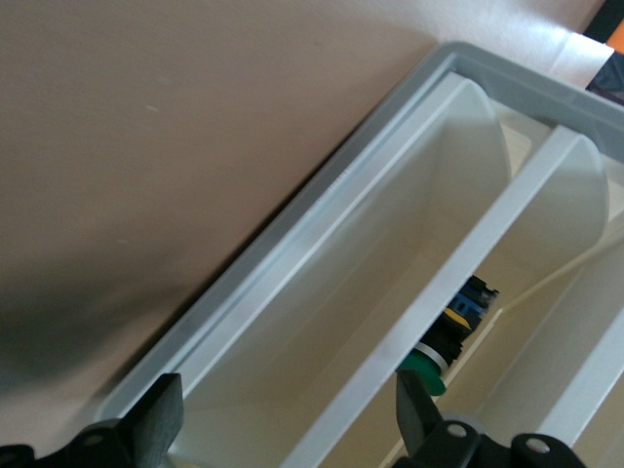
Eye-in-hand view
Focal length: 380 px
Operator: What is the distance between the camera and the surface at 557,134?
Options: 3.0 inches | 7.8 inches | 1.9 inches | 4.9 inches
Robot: 7.8 inches
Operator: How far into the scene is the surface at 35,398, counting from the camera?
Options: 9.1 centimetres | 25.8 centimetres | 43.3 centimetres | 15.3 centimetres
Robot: 15.3 centimetres
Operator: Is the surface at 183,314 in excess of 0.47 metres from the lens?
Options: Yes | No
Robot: No
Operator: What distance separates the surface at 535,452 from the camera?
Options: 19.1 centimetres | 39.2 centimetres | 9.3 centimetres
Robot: 9.3 centimetres
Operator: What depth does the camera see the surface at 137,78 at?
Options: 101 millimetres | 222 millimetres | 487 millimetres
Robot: 101 millimetres
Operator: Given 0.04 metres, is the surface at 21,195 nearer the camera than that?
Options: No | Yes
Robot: No
